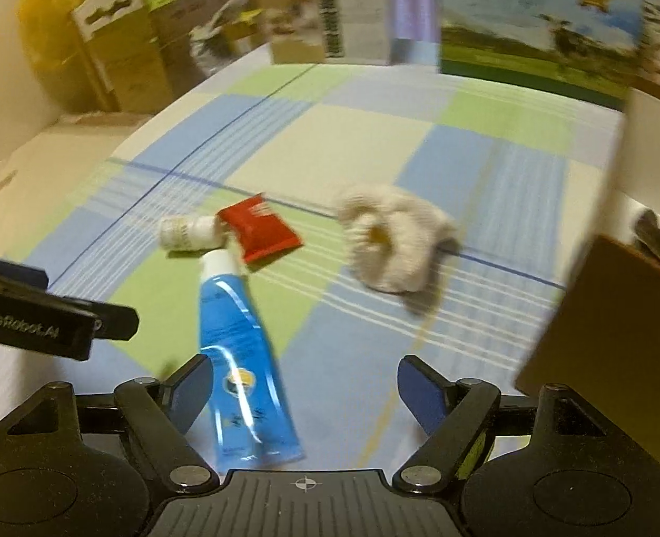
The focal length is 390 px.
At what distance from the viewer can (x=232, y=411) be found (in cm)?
20.2

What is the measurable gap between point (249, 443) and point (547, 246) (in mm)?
247

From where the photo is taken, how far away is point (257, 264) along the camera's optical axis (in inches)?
11.19

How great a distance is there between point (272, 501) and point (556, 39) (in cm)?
55.0

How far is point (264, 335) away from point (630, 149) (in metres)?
0.345

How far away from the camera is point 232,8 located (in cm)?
99.6

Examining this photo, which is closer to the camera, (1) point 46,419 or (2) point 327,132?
(1) point 46,419

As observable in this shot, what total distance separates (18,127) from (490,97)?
1660 millimetres

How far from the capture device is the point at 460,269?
263 millimetres

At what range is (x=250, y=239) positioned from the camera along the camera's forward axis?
0.917ft

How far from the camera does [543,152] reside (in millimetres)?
348

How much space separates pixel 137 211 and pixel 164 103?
934 mm

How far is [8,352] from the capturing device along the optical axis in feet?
0.779

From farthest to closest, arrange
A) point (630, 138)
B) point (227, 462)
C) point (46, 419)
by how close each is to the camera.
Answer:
1. point (630, 138)
2. point (227, 462)
3. point (46, 419)

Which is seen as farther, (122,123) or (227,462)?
(122,123)

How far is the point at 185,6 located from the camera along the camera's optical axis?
3.209 feet

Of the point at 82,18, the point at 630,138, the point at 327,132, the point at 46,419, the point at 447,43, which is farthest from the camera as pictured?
the point at 82,18

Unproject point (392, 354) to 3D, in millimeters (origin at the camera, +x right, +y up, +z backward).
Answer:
(37, -50, -226)

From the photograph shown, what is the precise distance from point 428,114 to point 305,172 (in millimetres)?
166

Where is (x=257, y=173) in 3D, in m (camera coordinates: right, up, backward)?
(-0.068, 0.090, -0.360)

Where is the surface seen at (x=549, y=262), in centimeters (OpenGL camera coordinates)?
(16.2, 0.4, -25.9)

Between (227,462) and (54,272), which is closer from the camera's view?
(227,462)

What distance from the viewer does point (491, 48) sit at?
16.78 inches
